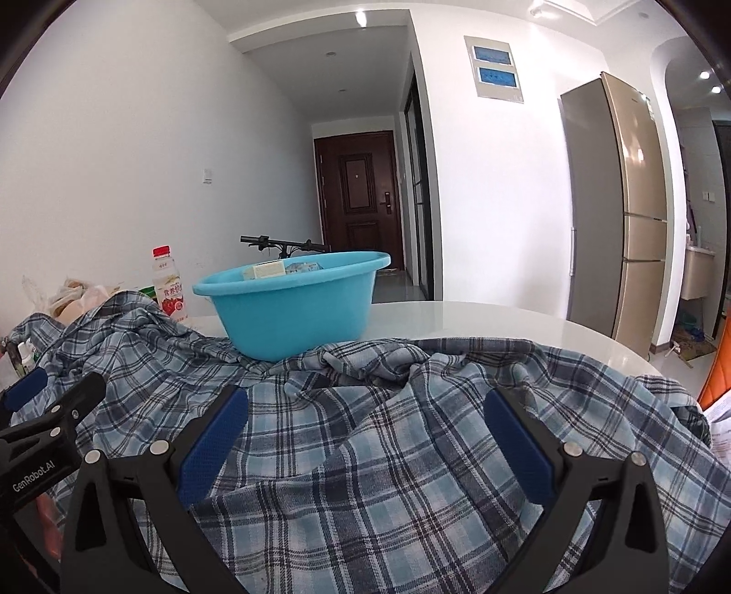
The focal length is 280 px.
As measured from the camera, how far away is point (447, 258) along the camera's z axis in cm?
157.7

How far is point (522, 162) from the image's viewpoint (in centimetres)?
132.6

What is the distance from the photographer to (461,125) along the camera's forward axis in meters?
1.300

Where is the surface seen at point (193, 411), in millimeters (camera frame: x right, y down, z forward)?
(-194, 120, 259)

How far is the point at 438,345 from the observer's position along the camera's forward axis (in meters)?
0.305

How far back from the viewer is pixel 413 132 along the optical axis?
2.572m

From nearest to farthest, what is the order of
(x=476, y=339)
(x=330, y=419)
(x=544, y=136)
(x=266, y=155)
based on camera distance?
(x=330, y=419)
(x=476, y=339)
(x=544, y=136)
(x=266, y=155)

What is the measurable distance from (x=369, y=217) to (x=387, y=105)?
5.679 ft

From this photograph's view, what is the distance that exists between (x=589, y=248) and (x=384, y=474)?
1.799m

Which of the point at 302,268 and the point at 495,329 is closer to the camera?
the point at 495,329

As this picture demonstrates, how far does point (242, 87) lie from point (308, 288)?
2122 millimetres

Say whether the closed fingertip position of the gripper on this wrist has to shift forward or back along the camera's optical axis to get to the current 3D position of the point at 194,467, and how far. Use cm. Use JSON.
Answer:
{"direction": "back", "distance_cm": 6.7}

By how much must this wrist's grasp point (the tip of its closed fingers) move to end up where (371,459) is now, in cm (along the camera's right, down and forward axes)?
(0.4, 7.8, 5.8)

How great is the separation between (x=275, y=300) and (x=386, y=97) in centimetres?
361.4

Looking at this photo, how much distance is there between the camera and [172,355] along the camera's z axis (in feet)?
1.206

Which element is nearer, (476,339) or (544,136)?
(476,339)

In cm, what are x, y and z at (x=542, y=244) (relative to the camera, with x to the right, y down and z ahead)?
(113.1, -39.0, 148.4)

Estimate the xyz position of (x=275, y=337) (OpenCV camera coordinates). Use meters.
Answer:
(-0.107, 0.038, 0.328)

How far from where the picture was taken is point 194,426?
75 mm

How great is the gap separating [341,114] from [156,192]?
343.3cm

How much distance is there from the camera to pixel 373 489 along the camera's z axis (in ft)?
0.573

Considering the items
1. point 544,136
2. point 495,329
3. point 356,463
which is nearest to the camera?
point 356,463

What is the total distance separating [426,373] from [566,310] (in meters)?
1.928

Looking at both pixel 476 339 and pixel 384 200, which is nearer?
pixel 476 339

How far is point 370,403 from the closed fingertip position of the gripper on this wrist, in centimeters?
14.1

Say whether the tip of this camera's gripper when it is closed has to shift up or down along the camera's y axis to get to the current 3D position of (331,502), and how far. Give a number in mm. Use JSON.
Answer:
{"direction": "down", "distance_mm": 102}

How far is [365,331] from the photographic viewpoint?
18.17 inches
